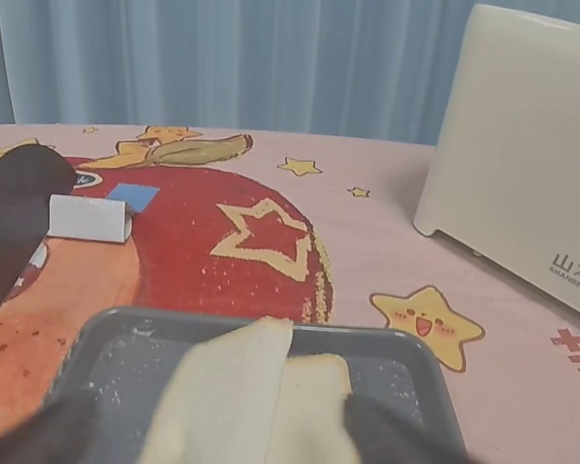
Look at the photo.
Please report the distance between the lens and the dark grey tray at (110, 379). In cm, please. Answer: It's 13.4 centimetres away.
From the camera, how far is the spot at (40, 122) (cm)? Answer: About 85.1 centimetres from the camera.
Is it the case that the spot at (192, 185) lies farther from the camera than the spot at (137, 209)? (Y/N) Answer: Y.
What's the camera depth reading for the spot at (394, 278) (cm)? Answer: 22.0 centimetres or so.
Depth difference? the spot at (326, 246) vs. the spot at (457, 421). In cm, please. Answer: I'd say 11.1 centimetres.
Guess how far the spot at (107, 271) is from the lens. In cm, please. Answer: Close to 19.4 centimetres.
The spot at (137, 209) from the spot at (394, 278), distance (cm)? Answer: That's roughly 18.3 centimetres.
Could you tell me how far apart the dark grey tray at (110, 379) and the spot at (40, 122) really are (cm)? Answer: It's about 101.4 centimetres.
